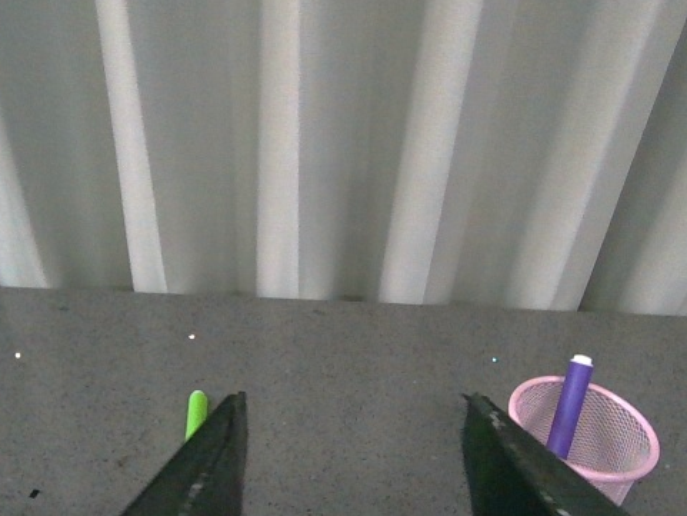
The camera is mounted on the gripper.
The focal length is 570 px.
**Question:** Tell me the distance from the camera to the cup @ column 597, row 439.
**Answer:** 16.1 inches.

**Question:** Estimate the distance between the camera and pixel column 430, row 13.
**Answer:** 20.9 inches.

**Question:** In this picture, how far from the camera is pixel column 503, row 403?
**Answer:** 20.9 inches.

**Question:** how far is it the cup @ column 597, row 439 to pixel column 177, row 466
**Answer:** 15.9 inches.

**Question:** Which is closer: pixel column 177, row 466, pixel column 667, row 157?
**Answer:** Pixel column 177, row 466.

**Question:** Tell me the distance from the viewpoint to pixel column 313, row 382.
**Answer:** 21.0 inches.

